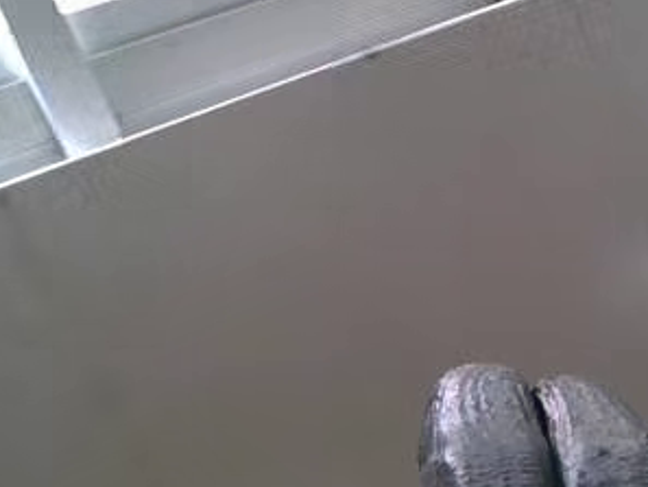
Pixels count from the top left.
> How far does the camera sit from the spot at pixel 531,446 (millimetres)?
The camera is 73 mm from the spot at pixel 531,446.
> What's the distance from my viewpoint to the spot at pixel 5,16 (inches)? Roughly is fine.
I'd say 13 in.
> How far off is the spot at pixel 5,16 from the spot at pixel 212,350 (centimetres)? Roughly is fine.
Looks like 14 cm.
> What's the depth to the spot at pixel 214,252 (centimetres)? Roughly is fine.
Roughly 27 cm.
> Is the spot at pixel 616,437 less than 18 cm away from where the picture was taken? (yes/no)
yes
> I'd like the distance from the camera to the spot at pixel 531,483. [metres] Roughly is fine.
Approximately 0.07 m.
